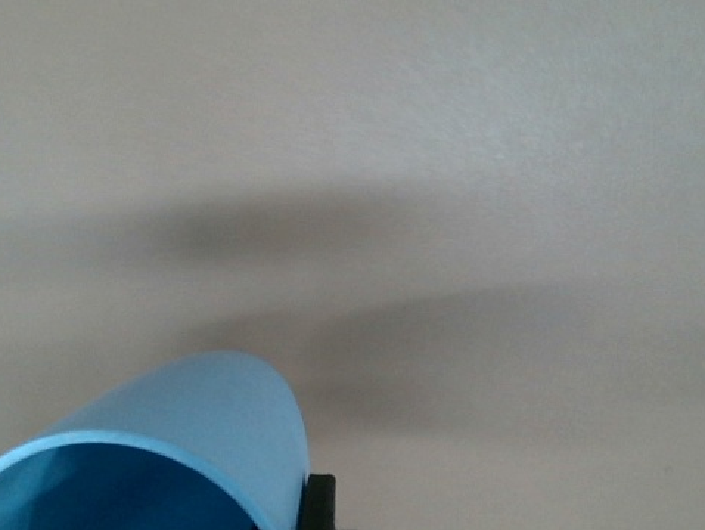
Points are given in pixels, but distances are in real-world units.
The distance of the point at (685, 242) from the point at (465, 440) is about 0.137 meters.
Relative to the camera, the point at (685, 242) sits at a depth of 0.262 meters.
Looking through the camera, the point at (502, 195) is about 0.263 meters away.
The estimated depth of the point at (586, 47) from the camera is 0.252 meters.
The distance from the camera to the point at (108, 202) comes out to 0.270 meters.
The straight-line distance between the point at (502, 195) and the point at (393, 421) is 0.121 meters.
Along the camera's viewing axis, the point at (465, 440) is 0.281 meters out.
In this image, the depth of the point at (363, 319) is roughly 0.274 meters.
